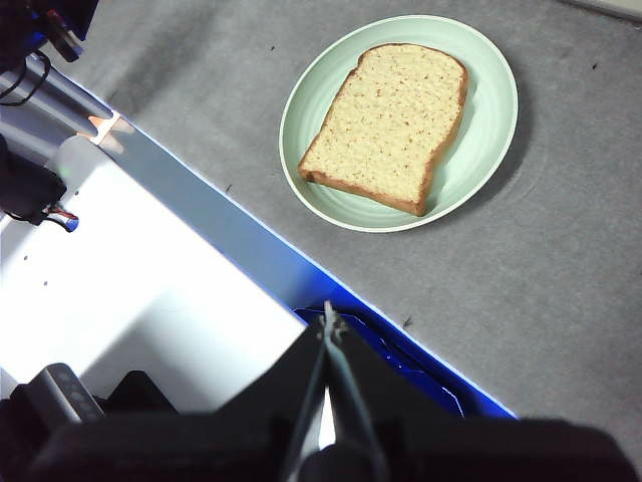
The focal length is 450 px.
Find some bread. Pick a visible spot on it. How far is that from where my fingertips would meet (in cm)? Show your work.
Where the fingertips would meet: pixel (328, 327), depth ≈ 13.4 cm
Bread: pixel (393, 117), depth ≈ 37.5 cm
Ahead = object depth - fingertip depth = 37.5 - 13.4 = 24.1 cm
Right of the fingertips ≈ 5.4 cm
Down from the fingertips ≈ -12.7 cm
Total distance = √(ahead² + right² + down²) = √(24.1² + 5.4² + (-12.7)²) = 27.8 cm
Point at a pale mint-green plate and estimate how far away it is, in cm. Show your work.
Location: (475, 155)
Opposite edges: (288, 178), (508, 68)
Size in pixels = √((508 - 288)² + (178 - 68)²) = 246 px
True size ≈ 19.6 cm
Depth = focal length · true size / size in pixels = 450 · 19.6 / 246 = 35.9 cm
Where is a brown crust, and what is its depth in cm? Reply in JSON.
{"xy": [315, 176], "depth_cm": 38.2}
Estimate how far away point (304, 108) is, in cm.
42.0
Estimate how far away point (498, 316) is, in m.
0.328
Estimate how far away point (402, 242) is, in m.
0.369
